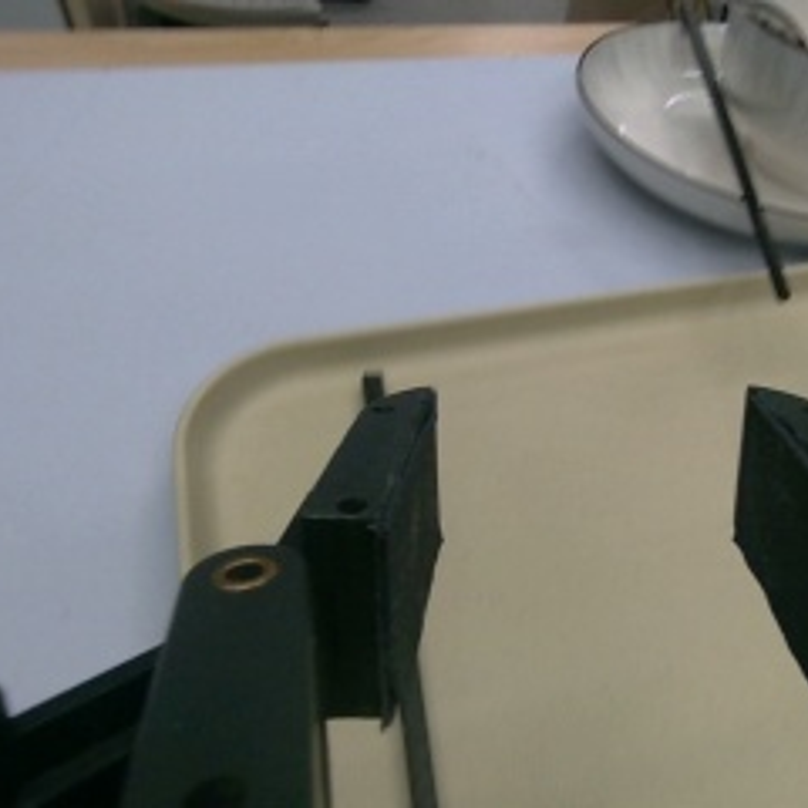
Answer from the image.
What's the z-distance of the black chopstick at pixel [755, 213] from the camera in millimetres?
249 millimeters
